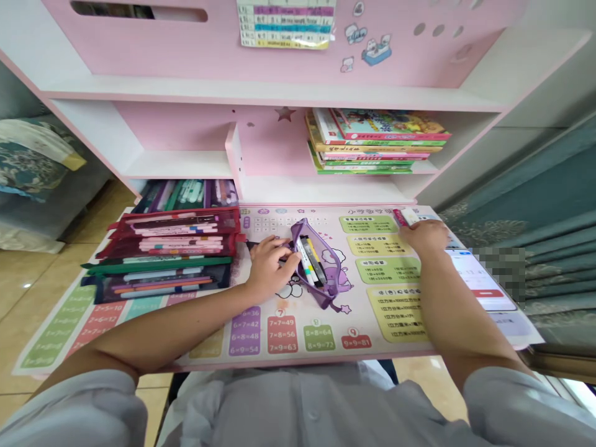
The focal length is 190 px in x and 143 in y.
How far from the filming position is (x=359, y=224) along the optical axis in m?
0.503

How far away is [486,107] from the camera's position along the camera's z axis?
36.8cm

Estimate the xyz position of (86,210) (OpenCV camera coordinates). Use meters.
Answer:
(-1.377, -0.111, 1.125)

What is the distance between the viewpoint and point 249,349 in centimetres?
29.0

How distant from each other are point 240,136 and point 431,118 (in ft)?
1.371

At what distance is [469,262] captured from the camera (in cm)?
45.2

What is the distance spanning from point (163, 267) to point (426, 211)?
0.654 metres

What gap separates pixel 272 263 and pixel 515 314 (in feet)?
1.552

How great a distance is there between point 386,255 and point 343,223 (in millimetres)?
135

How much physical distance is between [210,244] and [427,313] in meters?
0.408

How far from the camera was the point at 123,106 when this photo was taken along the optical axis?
37.4cm

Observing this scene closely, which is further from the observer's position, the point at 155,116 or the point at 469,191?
the point at 469,191

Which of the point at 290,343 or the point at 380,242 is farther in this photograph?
the point at 380,242

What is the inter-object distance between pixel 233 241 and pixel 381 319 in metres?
0.321

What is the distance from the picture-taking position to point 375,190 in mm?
632

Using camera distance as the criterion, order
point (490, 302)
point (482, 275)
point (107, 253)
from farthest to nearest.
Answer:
point (482, 275) > point (490, 302) > point (107, 253)

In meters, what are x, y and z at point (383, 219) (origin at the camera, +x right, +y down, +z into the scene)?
(0.221, -0.015, 0.526)

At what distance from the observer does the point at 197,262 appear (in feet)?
1.130

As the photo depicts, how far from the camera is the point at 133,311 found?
29.7 centimetres

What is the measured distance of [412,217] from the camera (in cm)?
53.0

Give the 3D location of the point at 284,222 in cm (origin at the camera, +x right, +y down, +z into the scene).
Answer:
(-3.6, -0.4, 47.5)

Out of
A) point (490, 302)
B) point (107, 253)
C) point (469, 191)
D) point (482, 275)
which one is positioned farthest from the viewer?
point (469, 191)

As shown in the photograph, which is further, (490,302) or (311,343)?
(490,302)
